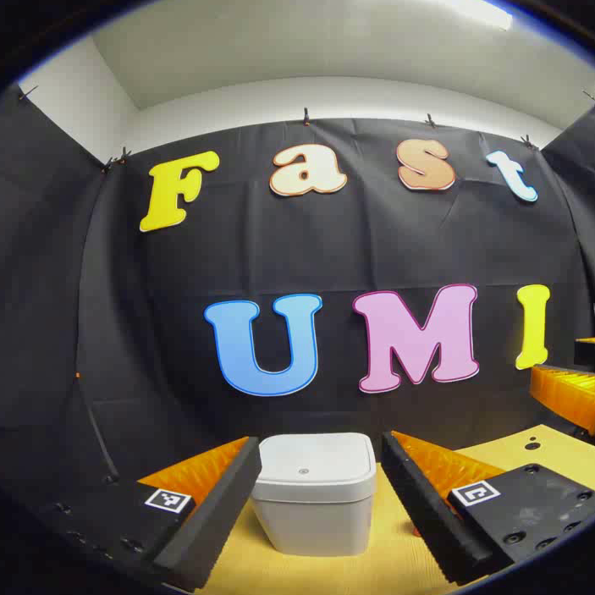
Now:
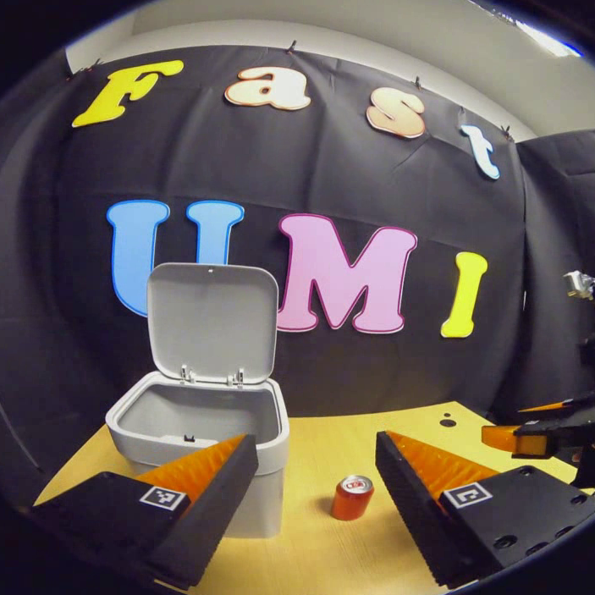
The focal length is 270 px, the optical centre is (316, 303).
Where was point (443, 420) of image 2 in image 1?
[529, 444]
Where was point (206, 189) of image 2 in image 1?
[284, 283]
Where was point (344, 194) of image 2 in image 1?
[402, 264]
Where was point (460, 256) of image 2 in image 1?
[521, 291]
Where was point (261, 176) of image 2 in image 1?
[327, 262]
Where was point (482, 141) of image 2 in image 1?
[510, 164]
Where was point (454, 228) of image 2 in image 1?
[508, 267]
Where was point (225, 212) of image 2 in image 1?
[306, 302]
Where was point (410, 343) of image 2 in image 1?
[488, 382]
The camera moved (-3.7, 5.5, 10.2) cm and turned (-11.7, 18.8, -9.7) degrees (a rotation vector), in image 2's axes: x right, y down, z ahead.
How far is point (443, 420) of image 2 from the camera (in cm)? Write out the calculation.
Same point in image 1: (529, 444)
Lens distortion: too large to triangulate
Estimated depth ~ 74.6 cm
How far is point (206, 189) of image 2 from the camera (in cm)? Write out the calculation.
Same point in image 1: (284, 283)
Lens distortion: too large to triangulate
Estimated depth ~ 52.1 cm
